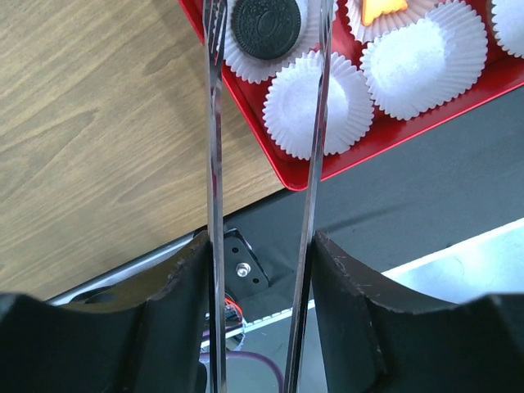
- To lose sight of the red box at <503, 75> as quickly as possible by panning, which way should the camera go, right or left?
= left
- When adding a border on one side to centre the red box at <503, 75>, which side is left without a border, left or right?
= left
